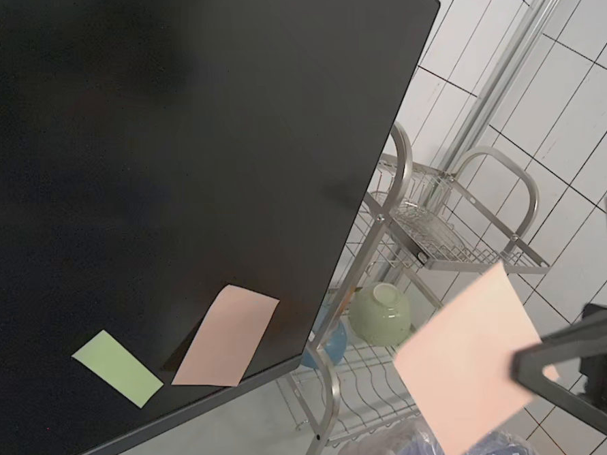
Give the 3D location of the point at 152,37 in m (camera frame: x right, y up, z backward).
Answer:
(-0.066, 0.081, -0.226)

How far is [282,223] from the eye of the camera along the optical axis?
1.157 feet

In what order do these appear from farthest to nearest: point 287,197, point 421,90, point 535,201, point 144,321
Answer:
point 421,90, point 535,201, point 287,197, point 144,321

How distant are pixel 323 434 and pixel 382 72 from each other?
1.269ft

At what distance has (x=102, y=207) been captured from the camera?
0.819 feet

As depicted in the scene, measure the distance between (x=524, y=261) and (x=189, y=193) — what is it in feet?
1.85

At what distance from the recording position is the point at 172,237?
28.5 centimetres

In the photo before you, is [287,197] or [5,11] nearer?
[5,11]

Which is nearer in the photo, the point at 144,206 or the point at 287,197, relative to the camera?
the point at 144,206

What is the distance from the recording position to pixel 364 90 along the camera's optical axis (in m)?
0.35

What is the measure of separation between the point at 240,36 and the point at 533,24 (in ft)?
2.22

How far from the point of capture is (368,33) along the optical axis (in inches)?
12.81

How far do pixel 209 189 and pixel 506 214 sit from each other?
64.9 cm

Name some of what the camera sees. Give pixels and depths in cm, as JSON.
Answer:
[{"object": "narrow green note", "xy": [117, 367], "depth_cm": 30.5}]

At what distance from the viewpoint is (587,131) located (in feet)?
2.23

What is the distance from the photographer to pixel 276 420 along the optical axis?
0.64 metres

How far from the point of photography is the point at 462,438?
0.671 ft

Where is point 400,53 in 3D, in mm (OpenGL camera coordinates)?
(80, 130, -363)
